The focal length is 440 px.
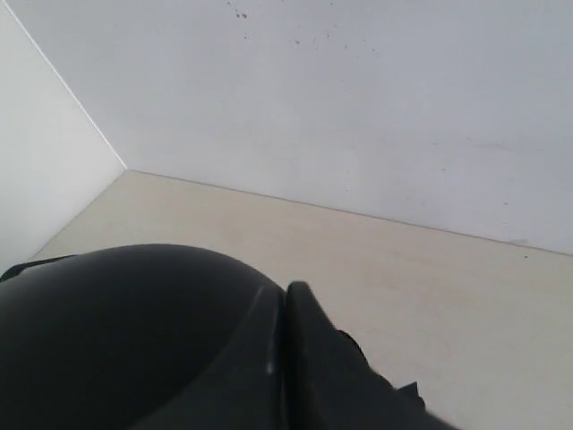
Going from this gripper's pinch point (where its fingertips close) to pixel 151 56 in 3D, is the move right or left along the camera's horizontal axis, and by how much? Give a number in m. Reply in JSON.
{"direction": "left", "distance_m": 0.187}

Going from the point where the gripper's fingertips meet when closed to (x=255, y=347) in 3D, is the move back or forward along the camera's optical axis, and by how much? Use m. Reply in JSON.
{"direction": "back", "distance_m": 0.037}

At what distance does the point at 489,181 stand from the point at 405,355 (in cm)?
21.2

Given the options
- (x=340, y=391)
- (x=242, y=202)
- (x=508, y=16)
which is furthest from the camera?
(x=242, y=202)

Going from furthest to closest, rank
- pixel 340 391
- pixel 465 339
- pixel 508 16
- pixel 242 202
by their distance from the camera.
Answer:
pixel 242 202
pixel 465 339
pixel 508 16
pixel 340 391

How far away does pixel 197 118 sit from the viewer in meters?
0.687

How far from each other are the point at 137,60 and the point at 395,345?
522mm

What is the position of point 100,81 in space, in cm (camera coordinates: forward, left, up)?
(75.1, 31.2, 19.6)

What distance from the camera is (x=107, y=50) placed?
0.671 meters

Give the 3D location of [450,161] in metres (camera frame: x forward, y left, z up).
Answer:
(0.491, -0.183, 0.039)

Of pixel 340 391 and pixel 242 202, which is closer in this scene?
pixel 340 391

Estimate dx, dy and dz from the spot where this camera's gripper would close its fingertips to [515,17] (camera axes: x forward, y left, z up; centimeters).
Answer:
(22.1, -17.7, 16.9)

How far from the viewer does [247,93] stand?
22.76 inches

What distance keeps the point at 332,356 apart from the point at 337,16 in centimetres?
39.8

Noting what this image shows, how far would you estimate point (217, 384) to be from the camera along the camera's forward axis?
0.071 metres

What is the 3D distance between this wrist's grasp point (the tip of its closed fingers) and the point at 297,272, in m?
0.520

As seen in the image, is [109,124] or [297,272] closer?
[297,272]

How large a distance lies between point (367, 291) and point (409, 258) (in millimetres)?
73

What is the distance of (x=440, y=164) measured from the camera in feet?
1.645

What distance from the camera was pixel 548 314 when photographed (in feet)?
1.551

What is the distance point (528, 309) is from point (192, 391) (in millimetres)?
508

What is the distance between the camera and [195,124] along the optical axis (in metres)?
0.701

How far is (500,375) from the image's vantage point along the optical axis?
0.444 meters

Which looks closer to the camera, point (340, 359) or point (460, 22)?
point (340, 359)

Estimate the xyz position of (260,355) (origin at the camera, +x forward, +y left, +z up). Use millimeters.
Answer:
(81, 5, -29)

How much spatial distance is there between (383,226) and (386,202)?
0.057 m

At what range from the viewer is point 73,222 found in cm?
95.5
